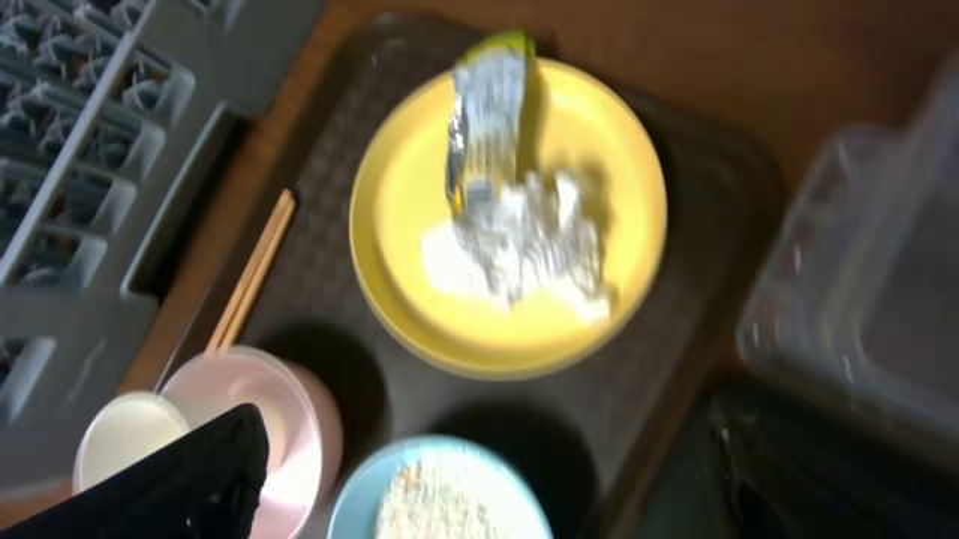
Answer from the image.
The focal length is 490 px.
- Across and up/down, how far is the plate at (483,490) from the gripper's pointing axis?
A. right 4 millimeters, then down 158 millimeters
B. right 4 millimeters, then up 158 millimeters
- A
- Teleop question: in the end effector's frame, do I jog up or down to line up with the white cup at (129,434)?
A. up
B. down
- B
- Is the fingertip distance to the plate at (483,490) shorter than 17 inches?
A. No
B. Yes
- B
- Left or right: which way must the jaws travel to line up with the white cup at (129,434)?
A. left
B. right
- A
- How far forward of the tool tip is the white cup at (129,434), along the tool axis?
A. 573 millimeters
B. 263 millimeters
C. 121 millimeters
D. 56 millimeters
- C
